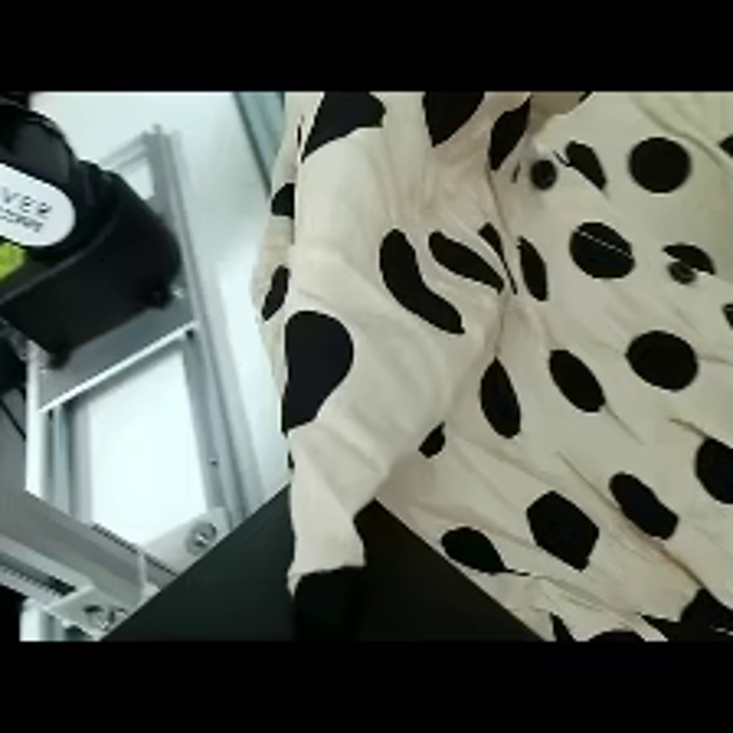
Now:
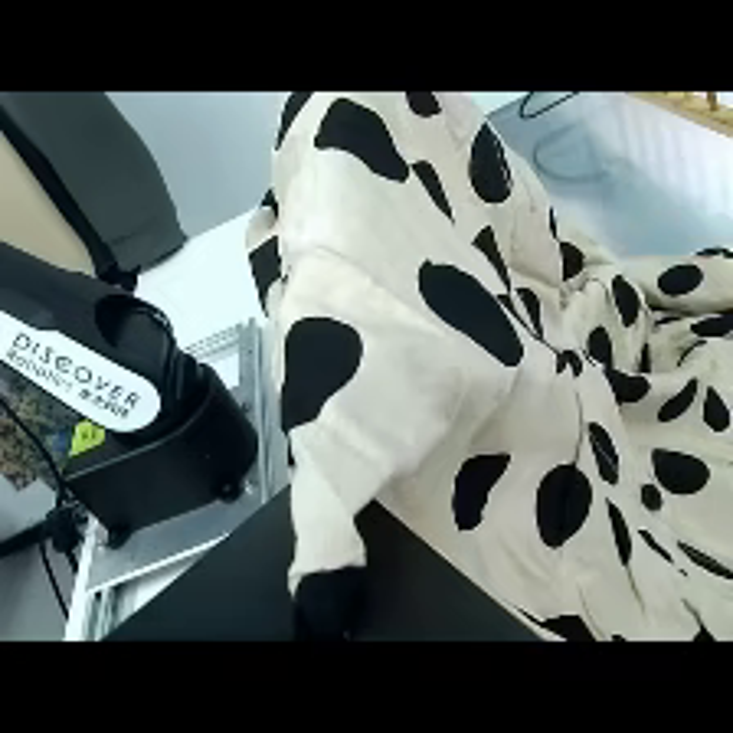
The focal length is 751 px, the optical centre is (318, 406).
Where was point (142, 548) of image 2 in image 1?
[84, 364]
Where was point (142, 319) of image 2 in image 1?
[35, 128]
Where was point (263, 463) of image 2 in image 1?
[189, 265]
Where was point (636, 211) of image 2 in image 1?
out of view
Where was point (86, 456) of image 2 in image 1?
[11, 279]
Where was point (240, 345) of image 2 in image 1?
[149, 157]
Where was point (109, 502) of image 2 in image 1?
[42, 324]
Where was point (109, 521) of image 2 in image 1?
[47, 343]
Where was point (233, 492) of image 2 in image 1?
[164, 298]
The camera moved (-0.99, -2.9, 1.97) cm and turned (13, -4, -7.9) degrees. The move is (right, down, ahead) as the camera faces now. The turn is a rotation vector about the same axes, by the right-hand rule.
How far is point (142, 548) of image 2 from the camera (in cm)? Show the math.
In image 1: (84, 364)
Lens distortion: small
With the camera's turn undone = (84, 364) rotated by (-13, 4, 7.9) degrees = (135, 506)
Parallax in y = 506 − 548 = -42 px
Pixels from centre = 506 − 406 = 100 px
Depth = (focal length × move down − pixels from centre × move ahead) / parallax = (751 × (-2.9) − 100 × 1.97) / (-42) = (-2177.9 − 197) / (-42) = -2374.9 / (-42) = 56.5 cm
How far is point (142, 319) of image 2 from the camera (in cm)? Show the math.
In image 1: (35, 128)
Lens distortion: small
With the camera's turn undone = (35, 128) rotated by (-13, 4, 7.9) degrees = (134, 284)
Parallax in y = 284 − 319 = -35 px
Pixels from centre = 284 − 406 = -122 px
Depth = (focal length × move down − pixels from centre × move ahead) / parallax = (751 × (-2.9) − (-122) × 1.97) / (-35) = (-2177.9 − (-240.34)) / (-35) = -1937.56 / (-35) = 55.4 cm
